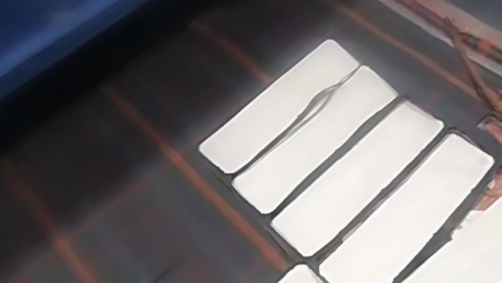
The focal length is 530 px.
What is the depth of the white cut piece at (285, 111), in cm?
57.2
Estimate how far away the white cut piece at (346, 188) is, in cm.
52.0
